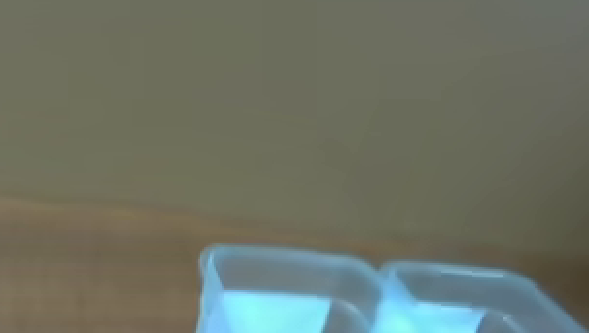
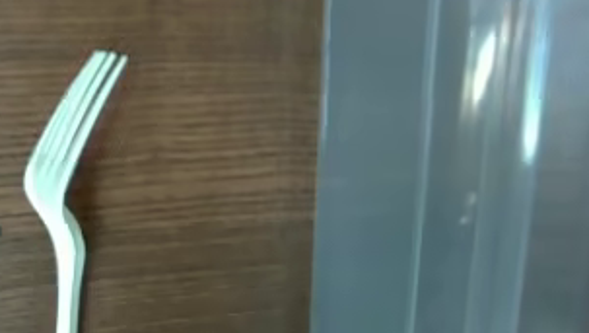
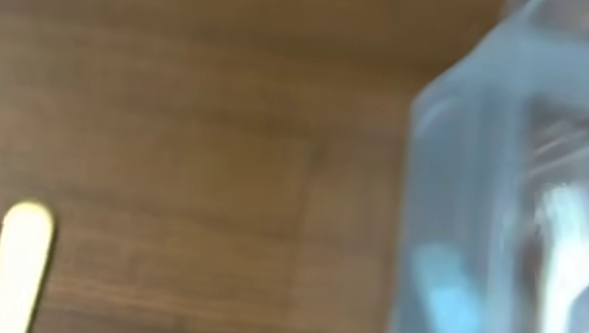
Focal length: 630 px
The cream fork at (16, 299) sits 10.5 inches from the camera.
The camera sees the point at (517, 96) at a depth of 14.4 inches.
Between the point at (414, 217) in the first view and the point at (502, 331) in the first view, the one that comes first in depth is the point at (502, 331) in the first view.
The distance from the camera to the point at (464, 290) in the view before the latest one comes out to 9.5 inches.
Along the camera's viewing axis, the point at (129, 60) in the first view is 22.9 inches out.
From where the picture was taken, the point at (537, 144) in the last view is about 14.6 inches away.
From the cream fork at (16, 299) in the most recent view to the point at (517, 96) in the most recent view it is 11.0 inches.
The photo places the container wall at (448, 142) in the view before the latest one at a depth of 8.9 inches.
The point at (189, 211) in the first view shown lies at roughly 26.3 inches from the camera.
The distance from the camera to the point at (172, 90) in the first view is 23.9 inches.
